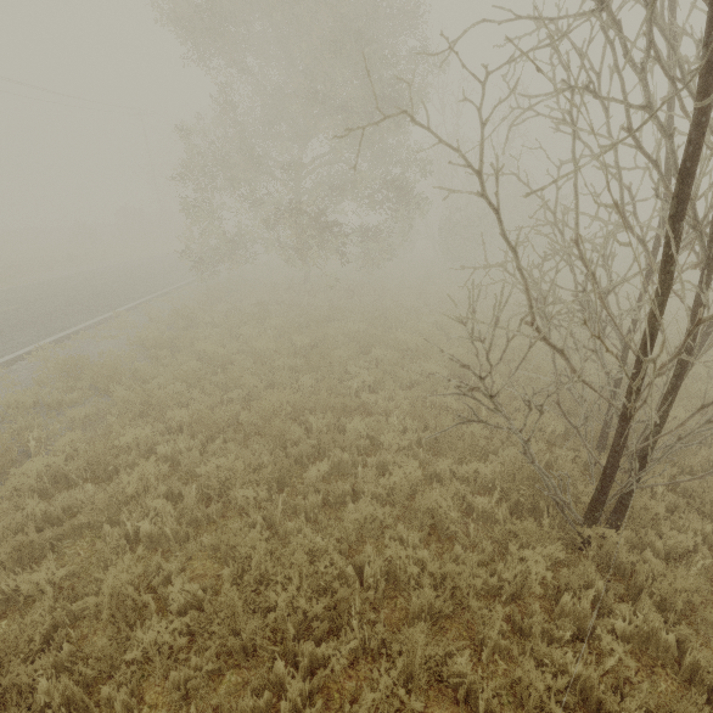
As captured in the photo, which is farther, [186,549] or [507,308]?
[507,308]

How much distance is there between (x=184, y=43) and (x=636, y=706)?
67.4ft

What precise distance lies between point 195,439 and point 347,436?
8.42 feet

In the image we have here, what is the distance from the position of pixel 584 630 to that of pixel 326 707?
2.65m

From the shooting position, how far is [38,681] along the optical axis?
10.5 ft

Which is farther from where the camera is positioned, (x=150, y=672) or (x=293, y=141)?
(x=293, y=141)

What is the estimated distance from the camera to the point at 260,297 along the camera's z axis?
15852 millimetres

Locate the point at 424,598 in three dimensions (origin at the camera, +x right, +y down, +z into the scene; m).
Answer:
(0.68, 2.44, 3.90)

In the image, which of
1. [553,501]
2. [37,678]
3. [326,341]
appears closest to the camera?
[37,678]

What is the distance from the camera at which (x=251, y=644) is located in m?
3.61

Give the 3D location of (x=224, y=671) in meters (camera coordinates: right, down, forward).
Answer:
(-1.22, 2.91, 3.54)

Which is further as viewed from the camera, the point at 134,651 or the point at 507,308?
the point at 507,308

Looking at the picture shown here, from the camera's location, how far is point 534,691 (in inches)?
123

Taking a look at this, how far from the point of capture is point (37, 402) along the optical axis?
7686 millimetres

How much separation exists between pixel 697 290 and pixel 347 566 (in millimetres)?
4511

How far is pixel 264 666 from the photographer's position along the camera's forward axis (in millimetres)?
3614

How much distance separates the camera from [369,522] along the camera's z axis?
4.97 metres

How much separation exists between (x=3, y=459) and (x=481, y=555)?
22.9 ft

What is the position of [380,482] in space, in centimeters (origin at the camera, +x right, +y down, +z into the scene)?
(33, 174, 536)

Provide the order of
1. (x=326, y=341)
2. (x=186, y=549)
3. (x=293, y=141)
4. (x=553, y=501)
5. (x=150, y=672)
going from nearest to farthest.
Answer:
(x=150, y=672)
(x=186, y=549)
(x=553, y=501)
(x=326, y=341)
(x=293, y=141)

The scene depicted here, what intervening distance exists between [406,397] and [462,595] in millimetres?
4716

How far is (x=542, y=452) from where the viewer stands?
22.8 feet

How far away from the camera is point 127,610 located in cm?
384
